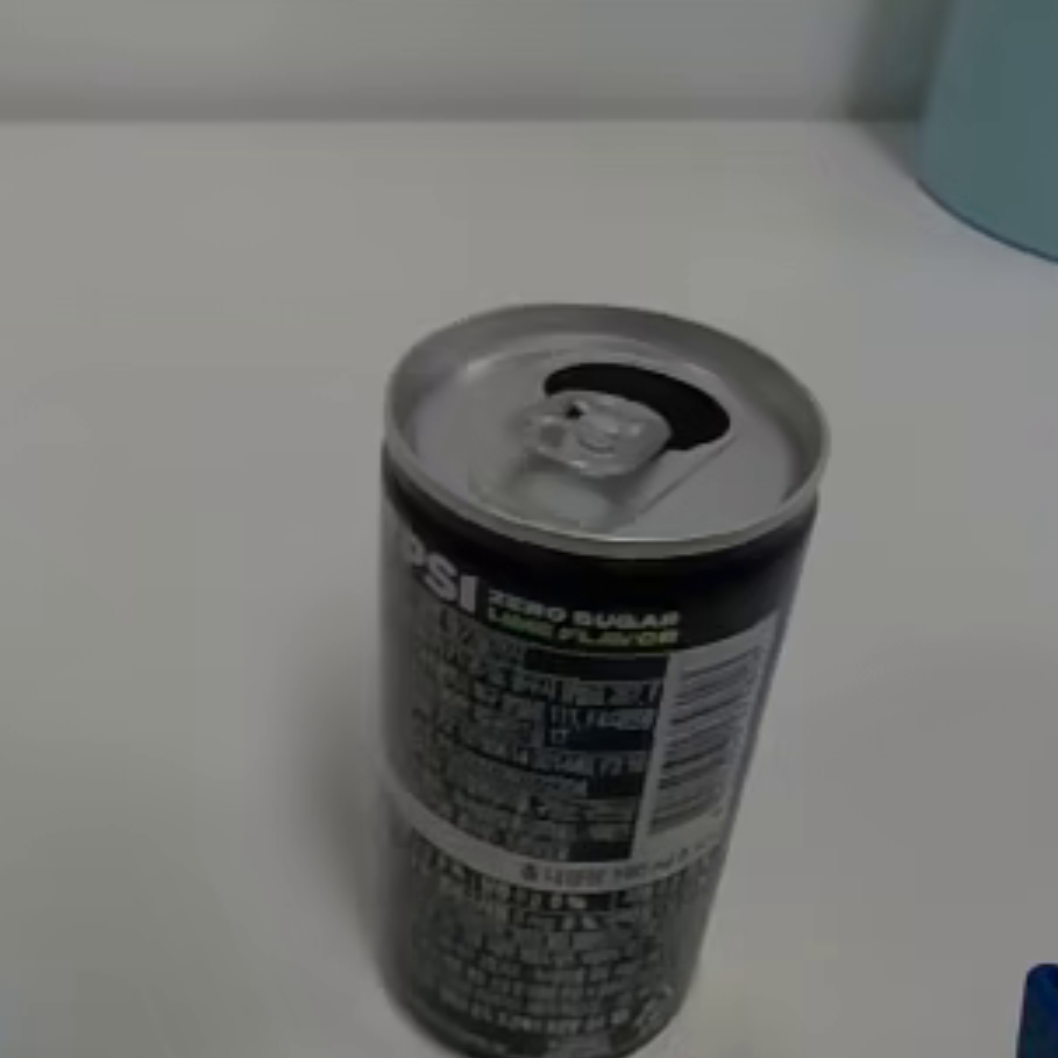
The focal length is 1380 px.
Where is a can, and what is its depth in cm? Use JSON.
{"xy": [598, 693], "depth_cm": 15.2}
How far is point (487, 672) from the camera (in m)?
0.153
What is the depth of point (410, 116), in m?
0.510
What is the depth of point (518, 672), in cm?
15.2
